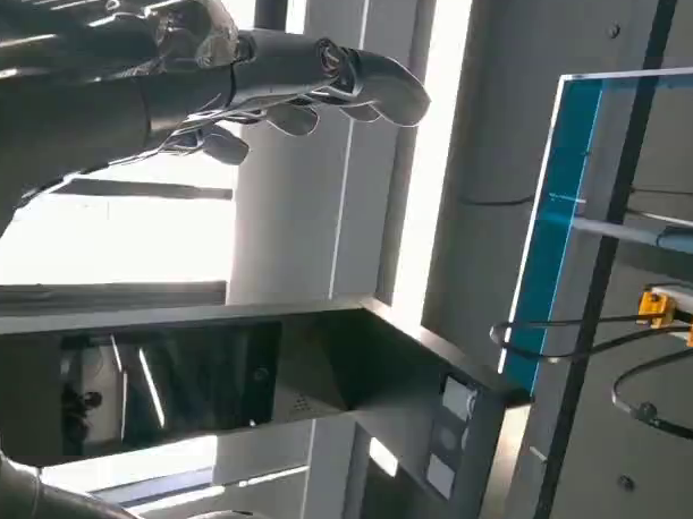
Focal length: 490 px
Operator: Say the depth of the spot at pixel x=3, y=374. Report lengths in inches. Leave out the unit.
Robot: 16
Operator: Taking 40 in as the threshold, is the spot at pixel x=96, y=345 beyond it from the camera?
Robot: No
Operator: What's the distance from my viewpoint to the spot at pixel x=175, y=166? Report lengths in inches. Leave out the unit.
Robot: 93
